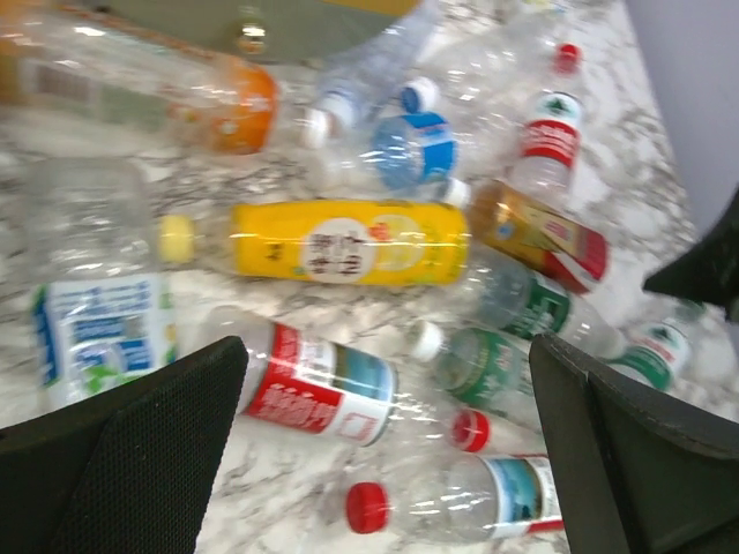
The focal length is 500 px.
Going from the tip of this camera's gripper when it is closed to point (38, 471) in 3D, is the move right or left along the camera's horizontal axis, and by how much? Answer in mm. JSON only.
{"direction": "left", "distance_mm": 49}

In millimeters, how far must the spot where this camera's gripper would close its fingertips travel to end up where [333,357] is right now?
179

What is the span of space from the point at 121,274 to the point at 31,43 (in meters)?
0.13

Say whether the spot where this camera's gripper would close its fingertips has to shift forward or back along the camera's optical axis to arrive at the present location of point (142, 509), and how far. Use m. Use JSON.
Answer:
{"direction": "back", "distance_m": 0.054}

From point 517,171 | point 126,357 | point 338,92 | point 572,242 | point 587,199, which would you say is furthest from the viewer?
point 587,199

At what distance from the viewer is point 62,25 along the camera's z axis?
290 millimetres

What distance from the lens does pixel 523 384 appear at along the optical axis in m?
0.39

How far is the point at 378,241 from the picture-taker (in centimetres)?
35.4

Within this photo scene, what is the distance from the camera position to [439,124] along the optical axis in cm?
41.1

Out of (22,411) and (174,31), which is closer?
(22,411)

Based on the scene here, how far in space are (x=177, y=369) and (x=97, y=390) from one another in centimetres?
17.1

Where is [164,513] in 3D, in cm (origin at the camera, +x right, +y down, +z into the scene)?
(-4.1, 4.7, 10.3)

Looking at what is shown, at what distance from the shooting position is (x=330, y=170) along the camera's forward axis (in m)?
0.37

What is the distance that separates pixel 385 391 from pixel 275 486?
0.334 ft

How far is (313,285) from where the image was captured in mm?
394

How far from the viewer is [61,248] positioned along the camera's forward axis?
312 millimetres

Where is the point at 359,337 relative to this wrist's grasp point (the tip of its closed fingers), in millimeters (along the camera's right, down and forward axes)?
(-12, 28, 253)

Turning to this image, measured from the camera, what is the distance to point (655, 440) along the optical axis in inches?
2.92

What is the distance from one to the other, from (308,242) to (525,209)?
0.675 ft

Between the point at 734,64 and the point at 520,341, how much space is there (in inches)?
23.13

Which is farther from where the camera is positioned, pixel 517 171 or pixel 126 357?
pixel 517 171

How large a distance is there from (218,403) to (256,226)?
21.1 cm

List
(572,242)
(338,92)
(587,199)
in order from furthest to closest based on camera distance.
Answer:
1. (587,199)
2. (572,242)
3. (338,92)

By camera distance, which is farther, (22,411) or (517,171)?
(517,171)

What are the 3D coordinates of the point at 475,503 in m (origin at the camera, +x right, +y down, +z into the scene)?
(0.078, 0.166, 0.357)

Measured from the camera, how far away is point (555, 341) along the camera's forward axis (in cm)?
13.0

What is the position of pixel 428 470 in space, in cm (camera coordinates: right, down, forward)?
(4.9, 15.8, 40.3)
